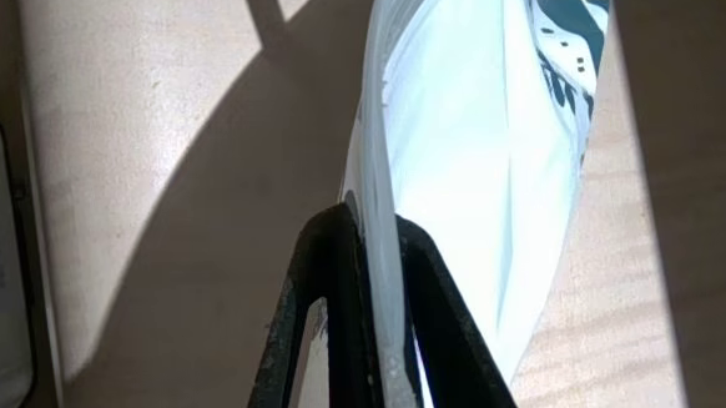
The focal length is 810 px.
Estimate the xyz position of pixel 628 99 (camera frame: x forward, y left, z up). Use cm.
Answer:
(31.6, -9.9, 3.9)

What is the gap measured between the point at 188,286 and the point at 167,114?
5.2 centimetres

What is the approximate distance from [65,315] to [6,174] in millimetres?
510

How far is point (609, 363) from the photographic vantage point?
0.947ft

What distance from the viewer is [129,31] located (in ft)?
0.788

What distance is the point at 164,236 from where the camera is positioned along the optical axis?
0.232 metres

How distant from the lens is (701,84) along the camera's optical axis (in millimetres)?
334

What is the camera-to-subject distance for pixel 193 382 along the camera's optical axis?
22.7 cm

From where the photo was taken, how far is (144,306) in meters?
0.227

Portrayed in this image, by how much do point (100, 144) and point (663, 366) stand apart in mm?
212

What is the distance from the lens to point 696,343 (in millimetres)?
307

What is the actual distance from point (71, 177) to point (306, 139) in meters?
0.073

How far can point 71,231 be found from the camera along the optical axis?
234 mm

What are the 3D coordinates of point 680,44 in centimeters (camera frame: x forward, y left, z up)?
(33.3, -12.4, 6.2)

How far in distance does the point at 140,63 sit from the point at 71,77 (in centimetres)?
2.1

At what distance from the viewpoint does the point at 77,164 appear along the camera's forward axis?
235 mm

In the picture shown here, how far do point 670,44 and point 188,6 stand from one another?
19.2 centimetres

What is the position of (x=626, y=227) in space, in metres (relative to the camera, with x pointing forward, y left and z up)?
(0.304, -0.096, -0.009)
